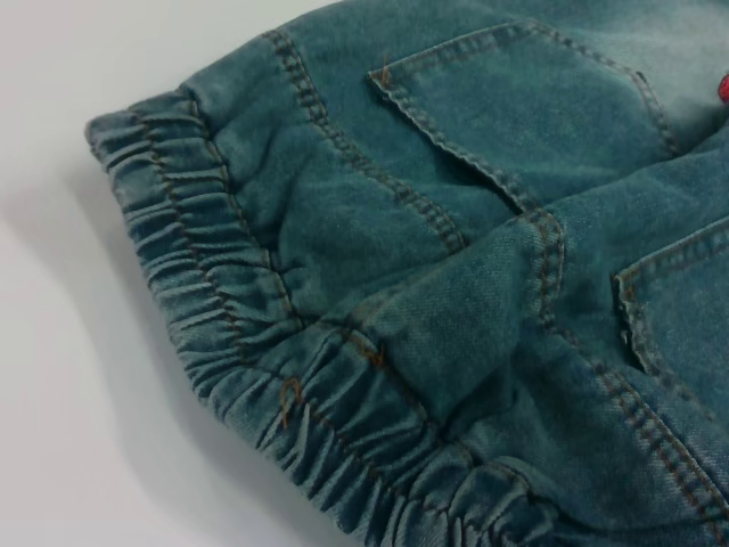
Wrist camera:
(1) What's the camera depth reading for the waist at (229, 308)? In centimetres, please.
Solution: About 26.1cm from the camera.
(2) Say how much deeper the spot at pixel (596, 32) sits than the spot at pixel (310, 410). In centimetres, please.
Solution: Around 12.9cm, I think.
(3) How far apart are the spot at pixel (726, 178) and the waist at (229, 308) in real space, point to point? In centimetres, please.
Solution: Straight line: 21.9cm.
